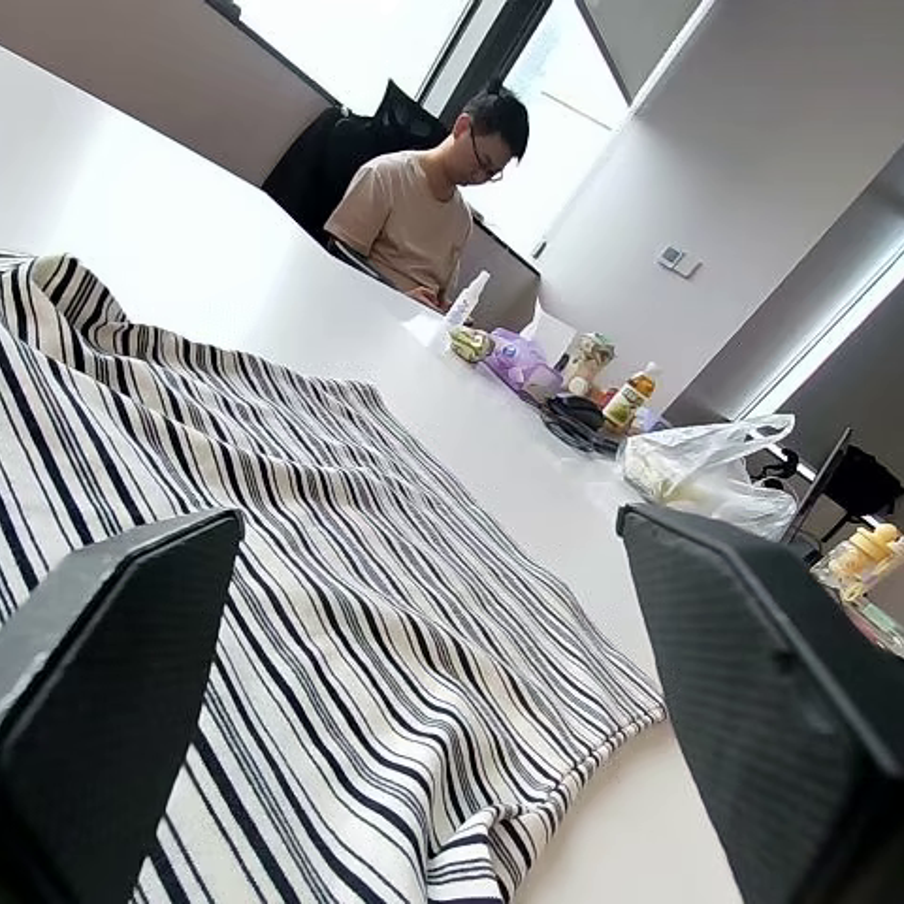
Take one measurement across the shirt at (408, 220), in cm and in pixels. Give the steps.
Real span: about 40.6 cm
Endpoints: (355, 177), (458, 260)
Apparent span = sqrt((458 - 355)^2 + (260 - 177)^2) = 132 px
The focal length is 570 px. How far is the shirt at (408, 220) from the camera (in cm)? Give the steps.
Distance = focal length * real span / apparent span = 570 * 40.6 / 132 = 175.3 cm
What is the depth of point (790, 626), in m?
0.060
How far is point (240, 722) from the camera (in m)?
0.161
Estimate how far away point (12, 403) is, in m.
0.203
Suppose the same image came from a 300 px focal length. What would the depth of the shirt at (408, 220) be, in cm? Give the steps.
Distance = focal length * real span / apparent span = 300 * 40.6 / 132 = 92.3 cm
